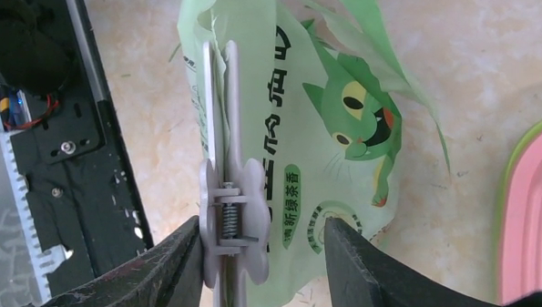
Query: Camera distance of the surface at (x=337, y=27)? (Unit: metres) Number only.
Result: 0.381
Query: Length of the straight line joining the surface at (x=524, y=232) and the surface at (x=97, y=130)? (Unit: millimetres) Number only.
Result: 396
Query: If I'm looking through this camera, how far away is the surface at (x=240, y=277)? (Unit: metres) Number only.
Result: 0.142
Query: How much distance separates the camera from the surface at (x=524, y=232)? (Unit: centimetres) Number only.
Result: 26.8
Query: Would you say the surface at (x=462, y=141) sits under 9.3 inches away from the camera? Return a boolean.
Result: false
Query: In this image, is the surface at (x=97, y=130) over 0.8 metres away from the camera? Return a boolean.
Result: false
